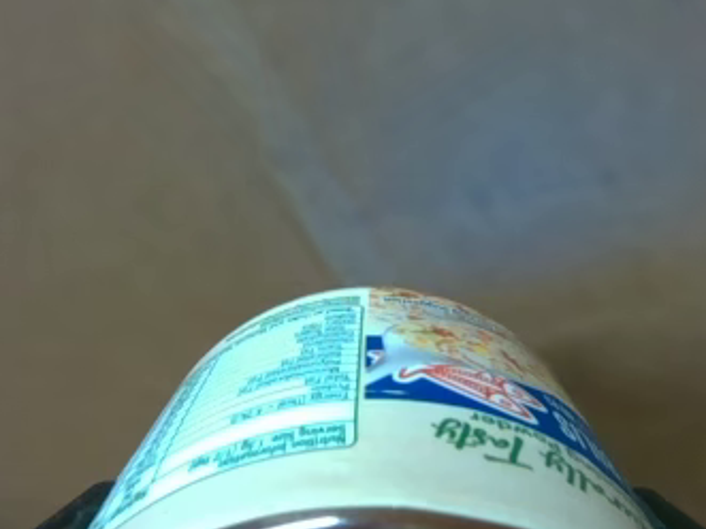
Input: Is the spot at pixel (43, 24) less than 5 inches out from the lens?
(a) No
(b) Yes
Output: a
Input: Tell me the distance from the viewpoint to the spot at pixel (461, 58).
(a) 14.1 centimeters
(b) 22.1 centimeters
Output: a
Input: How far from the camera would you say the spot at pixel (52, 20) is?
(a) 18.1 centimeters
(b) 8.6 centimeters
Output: a
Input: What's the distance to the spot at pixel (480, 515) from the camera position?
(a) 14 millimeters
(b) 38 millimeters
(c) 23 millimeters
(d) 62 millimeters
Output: d
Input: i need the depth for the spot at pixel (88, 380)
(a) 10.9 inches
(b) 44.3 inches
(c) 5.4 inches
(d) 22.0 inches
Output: a
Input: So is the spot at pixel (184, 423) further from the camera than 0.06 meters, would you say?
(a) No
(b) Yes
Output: b
